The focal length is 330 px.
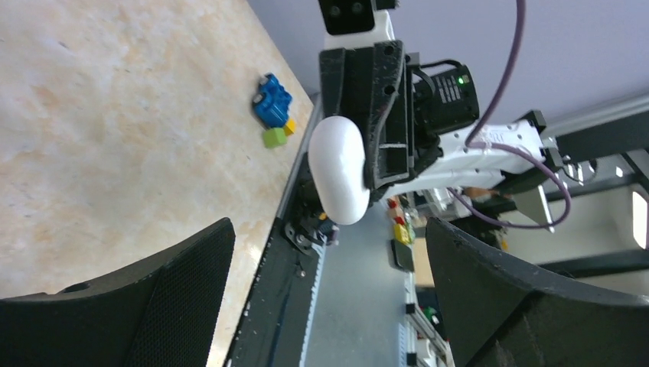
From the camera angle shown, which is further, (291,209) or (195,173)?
(291,209)

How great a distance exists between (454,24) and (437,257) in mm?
634

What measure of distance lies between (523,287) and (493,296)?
1.2 cm

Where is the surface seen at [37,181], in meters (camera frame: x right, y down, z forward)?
(-0.220, -0.001, 0.246)

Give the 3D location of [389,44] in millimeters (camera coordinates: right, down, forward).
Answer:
(43, -101, 240)

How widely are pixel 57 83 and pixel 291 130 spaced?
0.326 meters

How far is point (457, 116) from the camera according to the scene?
31.5 cm

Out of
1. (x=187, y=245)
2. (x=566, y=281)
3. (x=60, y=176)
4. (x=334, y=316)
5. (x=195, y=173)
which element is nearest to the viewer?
(x=566, y=281)

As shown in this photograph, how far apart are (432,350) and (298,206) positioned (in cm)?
64.8

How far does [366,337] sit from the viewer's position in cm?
61.9

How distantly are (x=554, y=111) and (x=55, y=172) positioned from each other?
87.5cm

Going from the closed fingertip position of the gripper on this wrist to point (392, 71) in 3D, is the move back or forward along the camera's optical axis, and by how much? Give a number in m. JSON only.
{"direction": "forward", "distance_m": 0.085}

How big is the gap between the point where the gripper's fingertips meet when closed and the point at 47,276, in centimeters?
22.6

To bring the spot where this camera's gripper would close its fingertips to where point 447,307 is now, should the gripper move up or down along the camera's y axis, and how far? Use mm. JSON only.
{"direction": "down", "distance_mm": 26}

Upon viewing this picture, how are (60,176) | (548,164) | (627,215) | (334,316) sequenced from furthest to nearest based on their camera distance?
1. (627,215)
2. (334,316)
3. (548,164)
4. (60,176)

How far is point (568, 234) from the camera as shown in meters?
4.019

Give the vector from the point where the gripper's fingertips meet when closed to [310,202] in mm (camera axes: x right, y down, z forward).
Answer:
(-32, 11, 393)

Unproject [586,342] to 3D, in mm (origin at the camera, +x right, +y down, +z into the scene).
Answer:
(44, 27, 56)

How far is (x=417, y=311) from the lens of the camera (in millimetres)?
843

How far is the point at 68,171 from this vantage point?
0.873 ft

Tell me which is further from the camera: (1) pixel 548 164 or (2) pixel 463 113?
(1) pixel 548 164

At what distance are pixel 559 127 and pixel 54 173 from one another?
882 mm

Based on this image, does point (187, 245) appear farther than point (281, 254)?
No

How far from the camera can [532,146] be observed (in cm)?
44.3

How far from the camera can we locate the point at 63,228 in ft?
0.828

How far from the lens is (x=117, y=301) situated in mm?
68

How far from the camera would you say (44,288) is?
0.232m
